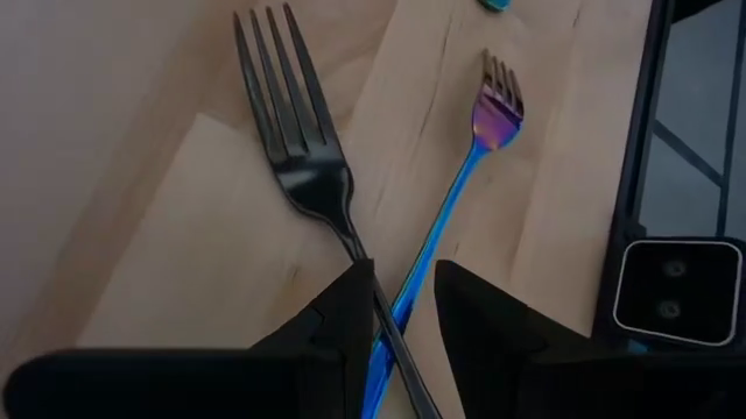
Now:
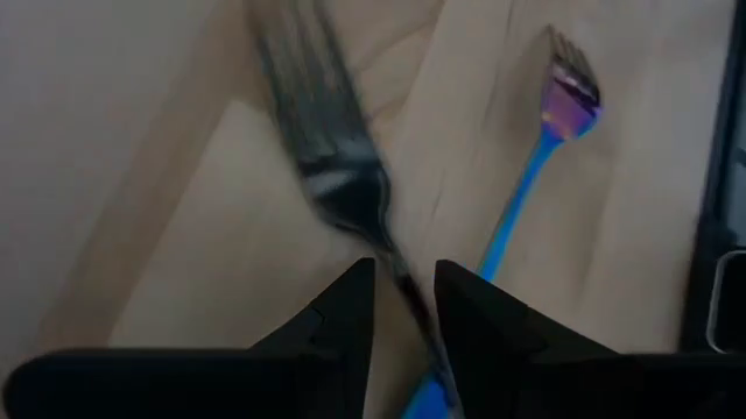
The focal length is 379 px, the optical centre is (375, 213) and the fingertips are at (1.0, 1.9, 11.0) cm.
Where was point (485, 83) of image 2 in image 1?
[424, 99]
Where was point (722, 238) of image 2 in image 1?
[632, 230]
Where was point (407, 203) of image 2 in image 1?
[358, 200]
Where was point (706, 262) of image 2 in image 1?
[618, 251]
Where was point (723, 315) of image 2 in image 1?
[625, 296]
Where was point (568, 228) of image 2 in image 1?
[496, 222]
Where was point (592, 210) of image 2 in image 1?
[518, 206]
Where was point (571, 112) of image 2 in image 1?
[498, 125]
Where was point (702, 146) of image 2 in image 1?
[617, 150]
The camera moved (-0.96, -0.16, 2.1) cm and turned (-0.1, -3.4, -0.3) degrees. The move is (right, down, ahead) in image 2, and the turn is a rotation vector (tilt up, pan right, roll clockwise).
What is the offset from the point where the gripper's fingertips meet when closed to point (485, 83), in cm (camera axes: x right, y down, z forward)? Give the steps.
Same point in image 1: (424, 99)
Lens distortion: small
Without the rotation = (424, 99) rotated by (0.1, 3.4, 0.3) degrees = (448, 98)
Disparity in x = 448 - 485 = -37 px
Pixels from centre = 448 - 375 = 73 px
Depth = (focal length * move right - pixels from centre * move ahead) / disparity = (379 * (-0.96) - 73 * 2.1) / (-37) = (-363.84 - 153.3) / (-37) = -517.14 / (-37) = 14.0 cm
Right of the camera = (x - centre x) * depth / focal length = (485 - 375) * 14.0 / 379 = 4.1 cm
Down from the camera = (y - centre y) * depth / focal length = (83 - 213) * 14.0 / 379 = -4.8 cm
Offset = (right, down, depth) - fingertips = (4.1, -4.8, 14.0) - (1.0, 1.9, 11.0) = (3.1, -6.7, 3.0) cm
Between the fingers? no
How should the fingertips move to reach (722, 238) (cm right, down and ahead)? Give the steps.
Same point in image 1: (632, 230)
Lens distortion: small
Without the rotation = (632, 230) rotated by (0.1, 3.4, 0.3) degrees = (666, 232)
Disparity in x = 666 - 722 = -56 px
Pixels from centre = 666 - 375 = 291 px
Depth = (focal length * move right - pixels from centre * move ahead) / disparity = (379 * (-0.96) - 291 * 2.1) / (-56) = (-363.84 - 611.1) / (-56) = -974.94 / (-56) = 17.4 cm
Right of the camera ≈ 16.1 cm
Down from the camera ≈ 1.2 cm
Offset = (right, down, depth) - fingertips = (16.1, 1.2, 17.4) - (1.0, 1.9, 11.0) = (15.1, -0.7, 6.4) cm
Between the fingers? no
